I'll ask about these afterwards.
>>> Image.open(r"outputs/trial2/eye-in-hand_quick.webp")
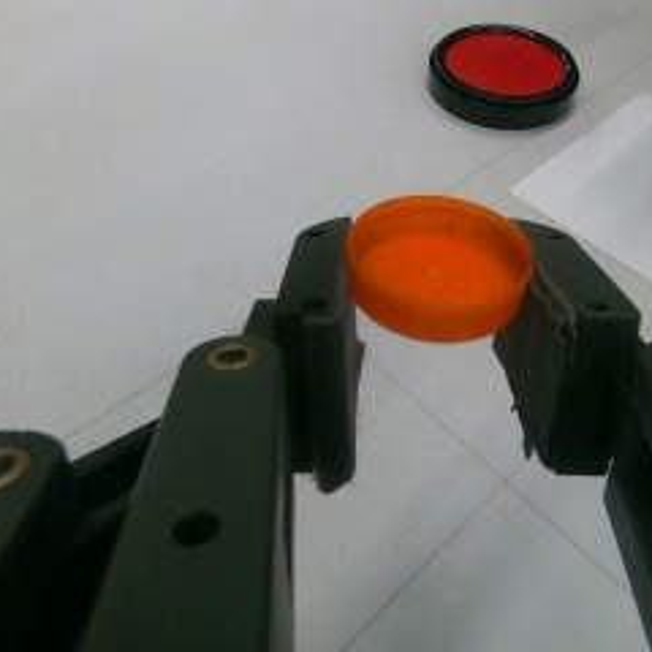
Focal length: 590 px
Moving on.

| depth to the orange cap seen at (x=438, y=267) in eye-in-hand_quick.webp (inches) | 4.2 |
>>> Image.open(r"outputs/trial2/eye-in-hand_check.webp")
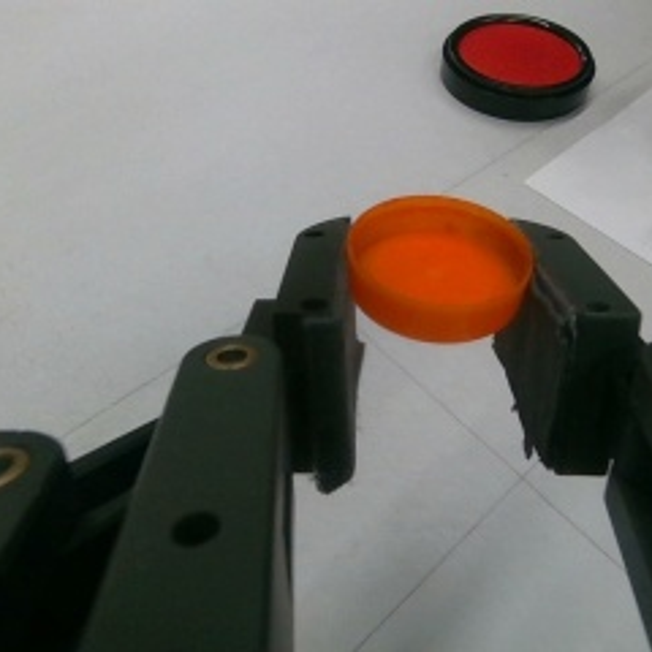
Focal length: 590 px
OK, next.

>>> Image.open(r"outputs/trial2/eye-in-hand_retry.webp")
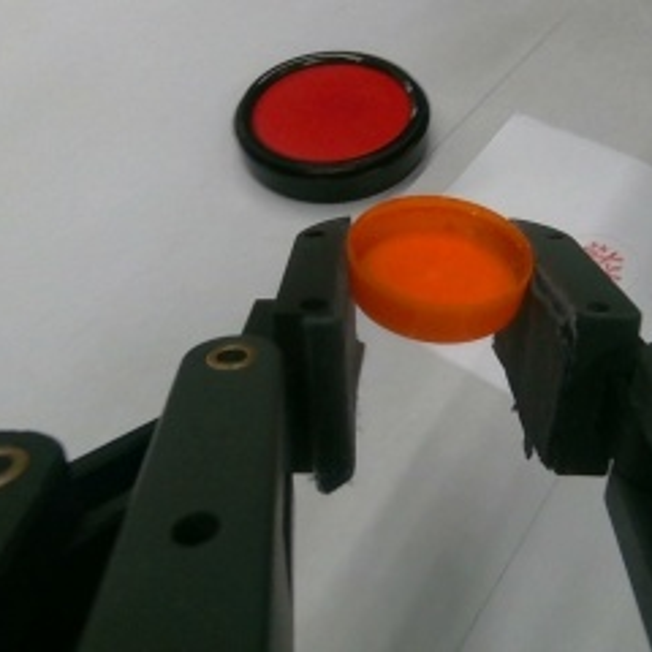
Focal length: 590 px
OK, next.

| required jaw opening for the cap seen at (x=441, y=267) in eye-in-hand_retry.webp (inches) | 0.9 |
